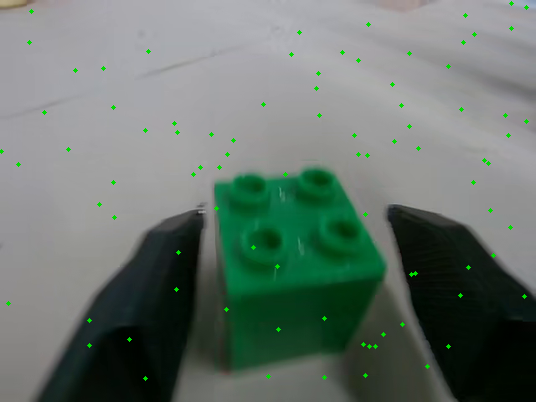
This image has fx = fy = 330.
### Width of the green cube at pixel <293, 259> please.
about 34 mm

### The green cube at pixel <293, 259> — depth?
about 70 mm

